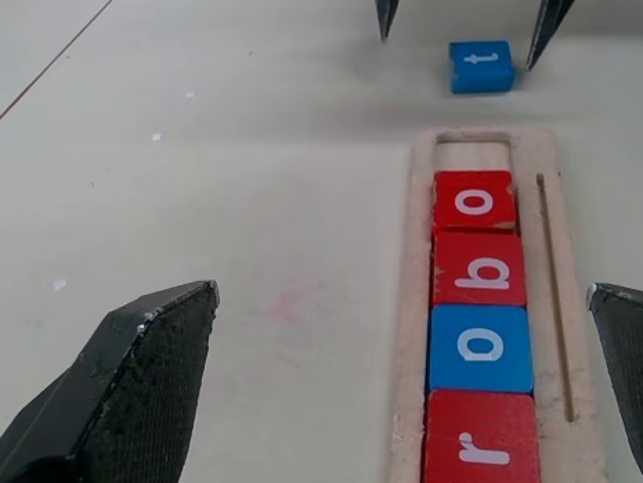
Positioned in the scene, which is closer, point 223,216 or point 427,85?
point 223,216

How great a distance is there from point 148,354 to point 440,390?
11.3 centimetres

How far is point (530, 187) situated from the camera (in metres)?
0.220

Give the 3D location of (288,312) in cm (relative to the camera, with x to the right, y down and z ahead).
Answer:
(-1.2, 2.6, 19.6)

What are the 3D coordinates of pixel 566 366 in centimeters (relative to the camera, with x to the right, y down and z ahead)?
(7.9, 4.0, 16.8)

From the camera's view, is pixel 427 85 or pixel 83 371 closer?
pixel 83 371

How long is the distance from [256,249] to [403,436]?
0.094 meters

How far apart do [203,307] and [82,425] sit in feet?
0.126

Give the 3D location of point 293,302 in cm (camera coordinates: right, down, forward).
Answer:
(-1.0, 2.2, 19.8)

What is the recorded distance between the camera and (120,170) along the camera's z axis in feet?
0.850

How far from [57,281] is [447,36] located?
23.5 centimetres

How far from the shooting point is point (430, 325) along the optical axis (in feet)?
0.590

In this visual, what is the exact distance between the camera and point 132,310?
0.257 ft

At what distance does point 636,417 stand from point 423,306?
0.354 feet

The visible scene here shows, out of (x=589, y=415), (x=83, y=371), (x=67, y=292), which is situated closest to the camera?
(x=83, y=371)

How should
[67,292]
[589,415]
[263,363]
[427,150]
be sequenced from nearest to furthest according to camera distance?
[589,415] < [263,363] < [67,292] < [427,150]

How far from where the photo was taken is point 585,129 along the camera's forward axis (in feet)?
0.791

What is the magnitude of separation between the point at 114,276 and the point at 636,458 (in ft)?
0.620

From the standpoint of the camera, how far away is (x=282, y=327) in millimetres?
192

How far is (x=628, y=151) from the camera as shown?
0.229 metres

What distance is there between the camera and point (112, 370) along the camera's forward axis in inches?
2.62

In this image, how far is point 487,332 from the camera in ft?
0.573

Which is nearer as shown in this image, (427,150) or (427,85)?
(427,150)
